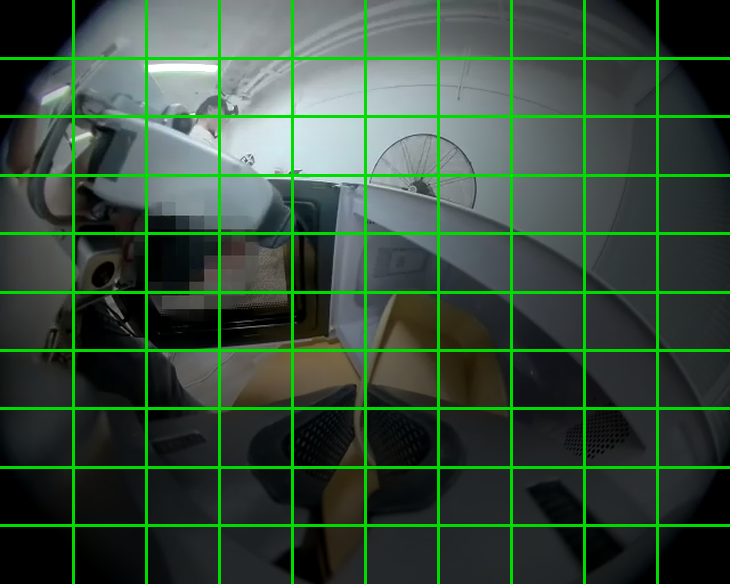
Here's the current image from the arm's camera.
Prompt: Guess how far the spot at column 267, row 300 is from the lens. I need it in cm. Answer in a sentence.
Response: In this image, the depth of the spot at column 267, row 300 is roughly 22.7 centimeters.

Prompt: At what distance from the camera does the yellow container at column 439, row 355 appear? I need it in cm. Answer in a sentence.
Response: The camera is separated from the yellow container at column 439, row 355 by 16.2 centimeters.

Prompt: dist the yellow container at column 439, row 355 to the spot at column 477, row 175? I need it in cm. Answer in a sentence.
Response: Taking depth into account, the yellow container at column 439, row 355 and the spot at column 477, row 175 are 155.7 centimeters apart.

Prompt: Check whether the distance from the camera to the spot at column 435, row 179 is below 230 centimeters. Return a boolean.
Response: True

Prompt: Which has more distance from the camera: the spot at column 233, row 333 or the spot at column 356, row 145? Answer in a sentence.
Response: Out of the spot at column 356, row 145 and the spot at column 233, row 333, the one further from the camera is the spot at column 356, row 145.

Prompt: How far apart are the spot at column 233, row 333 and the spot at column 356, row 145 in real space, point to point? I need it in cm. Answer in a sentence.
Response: Between the spot at column 233, row 333 and the spot at column 356, row 145, the distance is 218.3 centimeters.

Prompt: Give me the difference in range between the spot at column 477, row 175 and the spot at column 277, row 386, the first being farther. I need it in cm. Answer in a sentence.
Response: The spot at column 477, row 175 is farther from the camera than the spot at column 277, row 386 by 81.2 centimeters.

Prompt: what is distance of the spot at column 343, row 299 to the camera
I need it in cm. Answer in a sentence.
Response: From the viewpoint of this photo, the spot at column 343, row 299 is 24.9 centimeters away.

